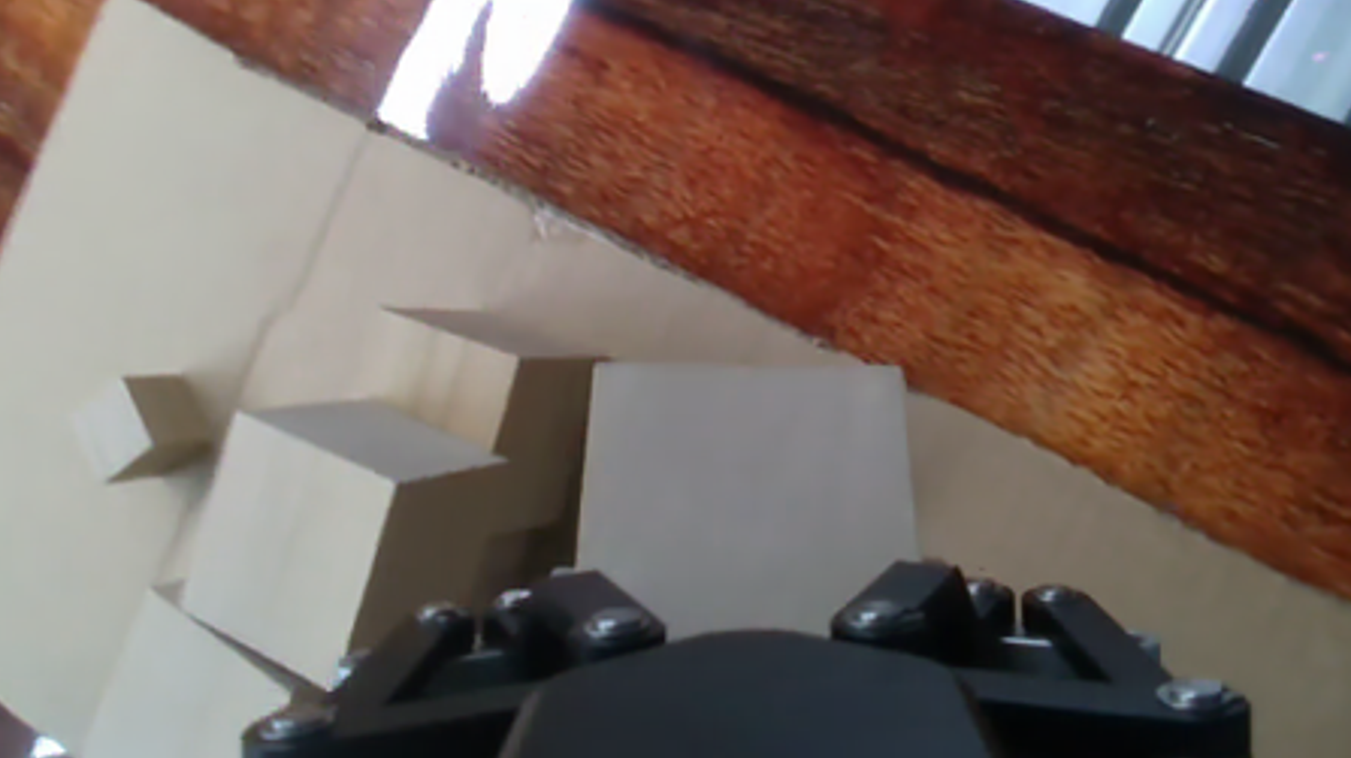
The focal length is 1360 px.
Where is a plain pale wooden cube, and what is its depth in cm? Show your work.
Location: (355, 508)
Opposite edges: (282, 662), (406, 413)
Span in pixels = √((406 − 282)² + (662 − 413)²) = 278 px
Physical span ≈ 8.0 cm
Distance = focal length × physical span / span in pixels = 1360 × 8.0 / 278 = 39.1 cm
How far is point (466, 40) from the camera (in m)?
0.525
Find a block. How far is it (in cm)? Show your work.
Location: (140, 421)
Opposite edges: (118, 382), (163, 471)
Span in pixels = √((163 − 118)² + (471 − 382)²) = 100 px
Physical span ≈ 4.0 cm
Distance = focal length × physical span / span in pixels = 1360 × 4.0 / 100 = 54.4 cm
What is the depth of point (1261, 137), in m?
0.421
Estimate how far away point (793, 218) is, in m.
0.472
